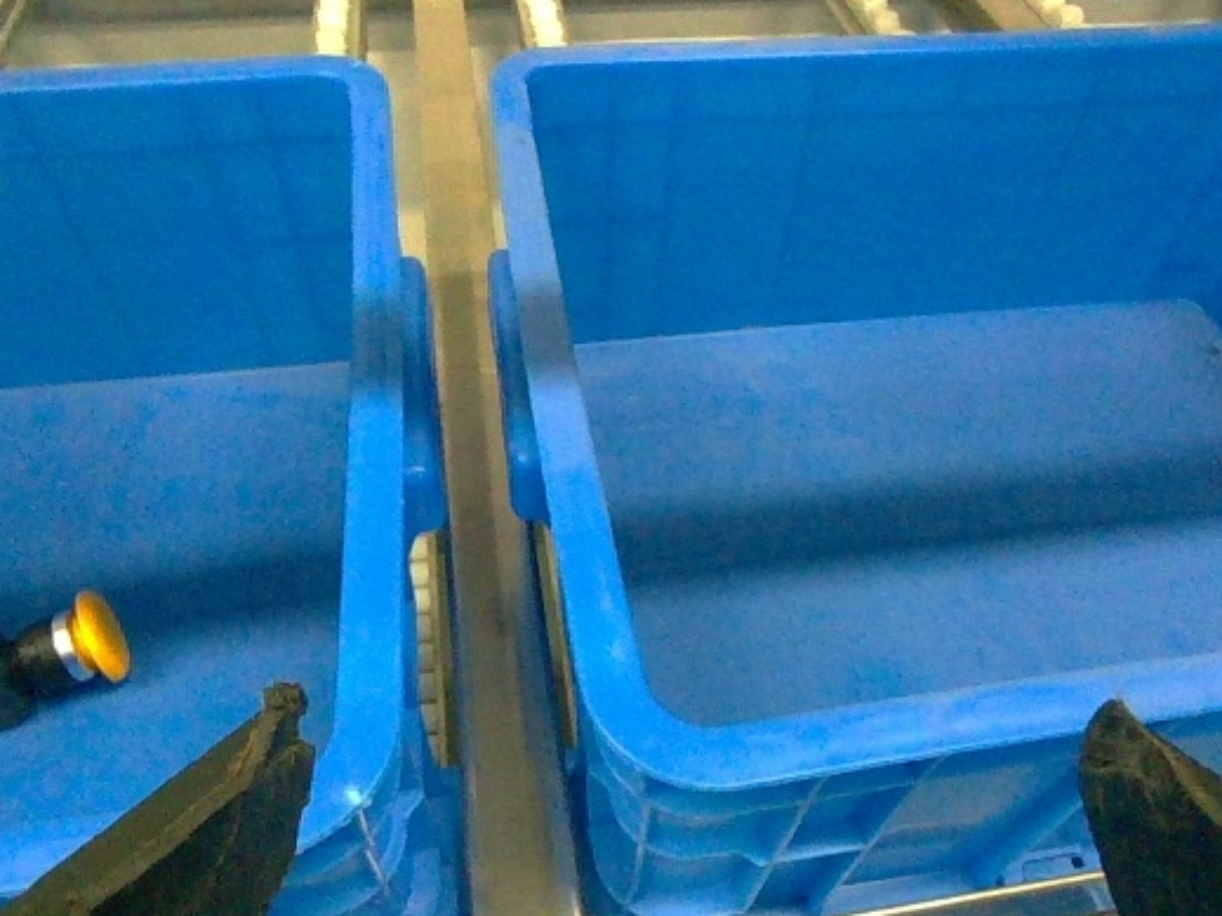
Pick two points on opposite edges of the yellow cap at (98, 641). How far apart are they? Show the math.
Physical span ≈ 3.7 cm
Opposite edges: (80, 594), (115, 682)
Span in the image = √((115 - 80)² + (682 - 594)²) = 95 px
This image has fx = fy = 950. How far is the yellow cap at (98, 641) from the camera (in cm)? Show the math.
Distance from the camera = focal length · physical span / span in the image = 950 · 3.7 / 95 = 37.0 cm
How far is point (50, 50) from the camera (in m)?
0.820
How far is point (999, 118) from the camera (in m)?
0.433
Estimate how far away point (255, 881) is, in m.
0.087
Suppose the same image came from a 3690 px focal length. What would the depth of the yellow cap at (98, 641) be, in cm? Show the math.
Distance from the camera = focal length · physical span / span in the image = 3690 · 3.7 / 95 = 143.7 cm
